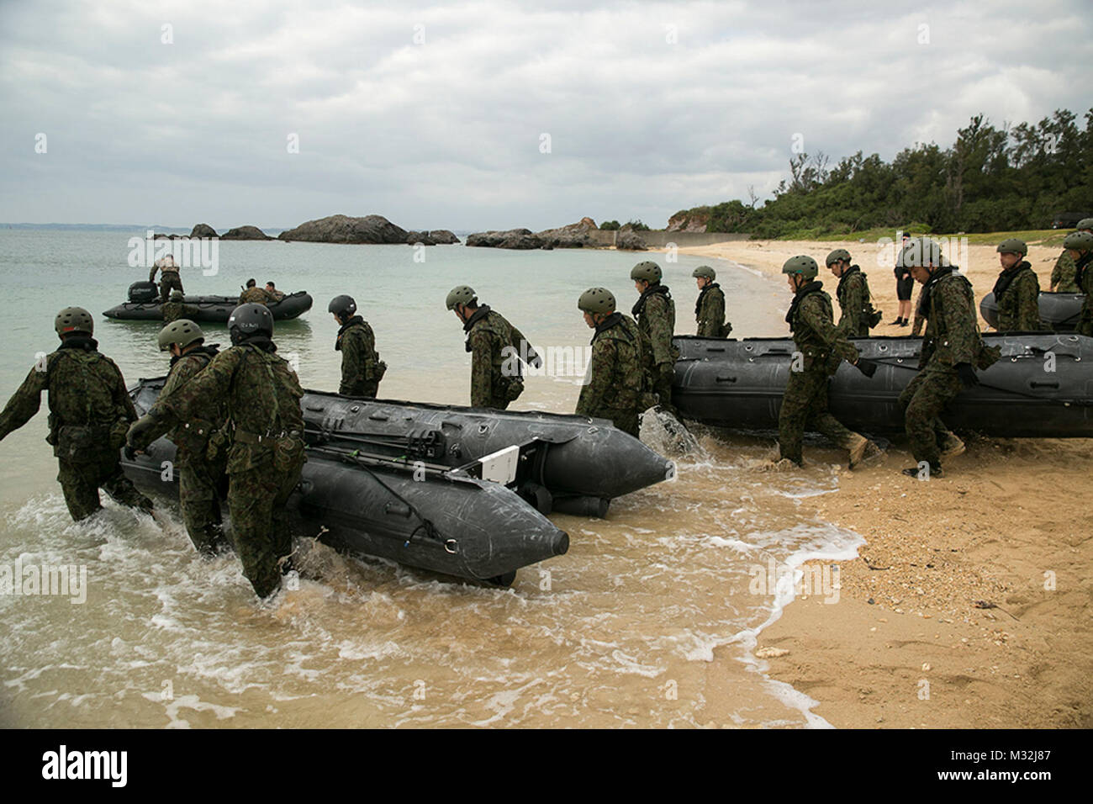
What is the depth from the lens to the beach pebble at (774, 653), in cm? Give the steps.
Edge pixels: (755, 654), (789, 651)
Actual size across the view ≈ 19.1 cm
Size in the image = √((789 − 755)² + (654 − 651)²) = 34 px
Focal length ≈ 740 px
Distance = focal length × actual size / size in the image = 740 × 19.1 / 34 = 415.7 cm
